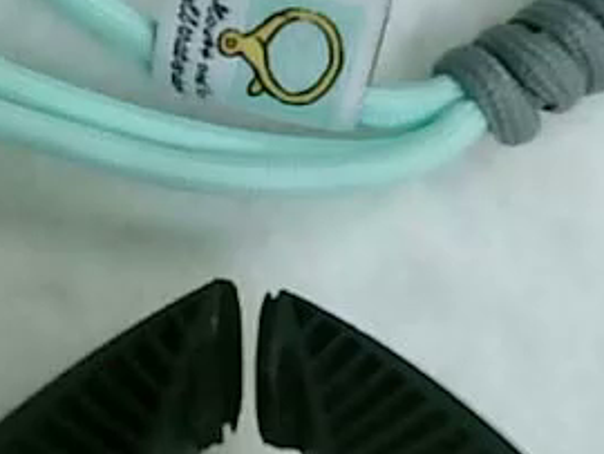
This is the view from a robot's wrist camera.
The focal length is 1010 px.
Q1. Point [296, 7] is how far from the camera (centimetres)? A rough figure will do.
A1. Maybe 14 cm.

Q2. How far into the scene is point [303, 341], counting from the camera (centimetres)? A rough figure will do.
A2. 12 cm from the camera.

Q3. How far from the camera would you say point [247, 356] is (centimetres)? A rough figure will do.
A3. Approximately 14 cm.

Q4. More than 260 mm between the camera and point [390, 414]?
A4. Nope.

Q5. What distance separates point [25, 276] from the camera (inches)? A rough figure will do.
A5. The camera is 6 in from point [25, 276].

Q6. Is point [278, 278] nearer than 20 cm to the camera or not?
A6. Yep.

